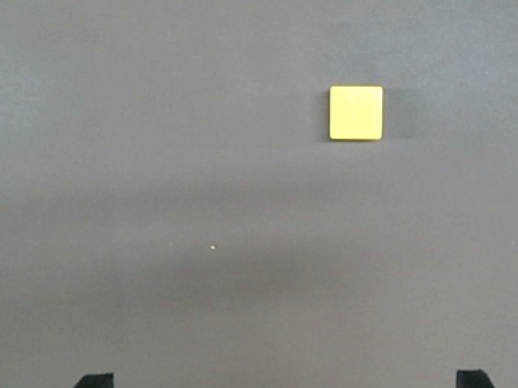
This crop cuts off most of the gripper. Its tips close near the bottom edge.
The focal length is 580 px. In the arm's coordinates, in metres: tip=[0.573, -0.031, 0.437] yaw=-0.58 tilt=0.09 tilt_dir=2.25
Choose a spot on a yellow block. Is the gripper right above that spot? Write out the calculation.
Yellow block: pixel (356, 112)
Where the gripper would land: (347, 192)
Gap right in the picture ≈ 0.011 m
Gap up in the picture ≈ 0.081 m
Picture right, in the arm's axes = (cos(yaw), sin(yaw)) = (cos(-0.58), sin(-0.58)) = (0.836, -0.548)
Picture up, in the arm's axes = (-sin(yaw), cos(yaw)) = (0.548, 0.836)
Move = gap right · picture right + gap up · picture up = 0.011 · (0.836, -0.548) + 0.081 · (0.548, 0.836) = (0.054, 0.062) m
Target = tip + move = (0.573, -0.031) + (0.054, 0.062) = (0.627, 0.031) m
Distance to move = √(0.054² + 0.062²) = 0.082 m
Lined up (within 0.02 m)? 0.082 ≥ 0.02, so no
